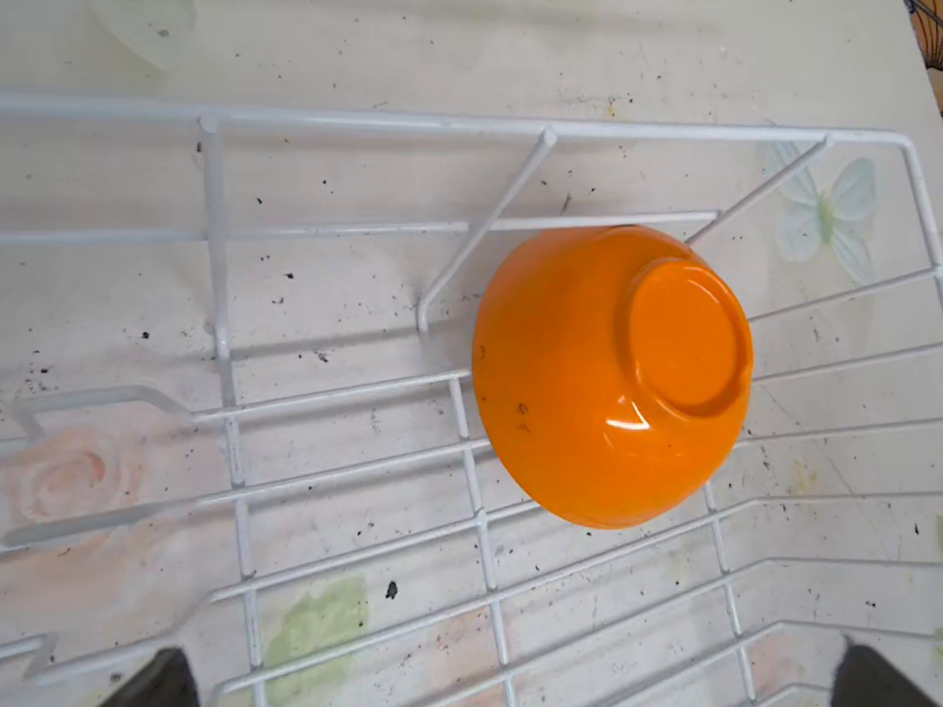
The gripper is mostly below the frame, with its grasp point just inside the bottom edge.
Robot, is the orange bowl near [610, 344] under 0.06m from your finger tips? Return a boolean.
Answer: False
